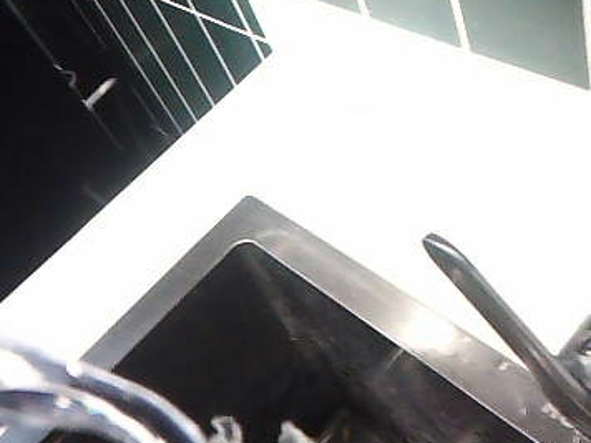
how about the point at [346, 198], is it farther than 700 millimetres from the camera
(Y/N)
N
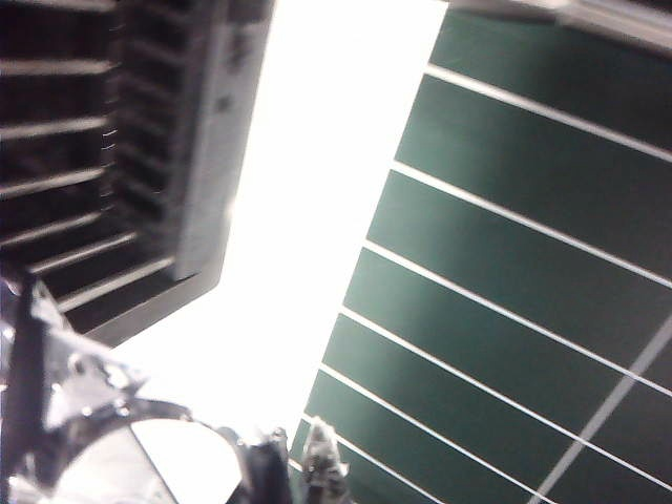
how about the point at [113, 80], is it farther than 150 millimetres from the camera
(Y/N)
Y
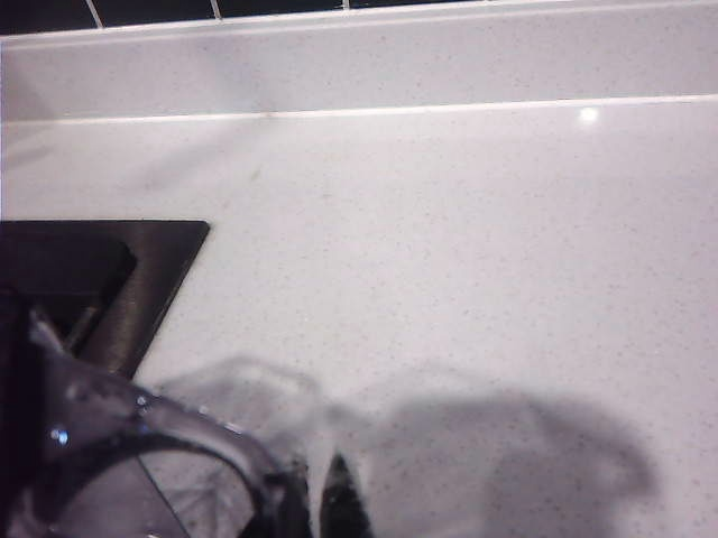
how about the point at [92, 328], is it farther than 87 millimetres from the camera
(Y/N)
Y
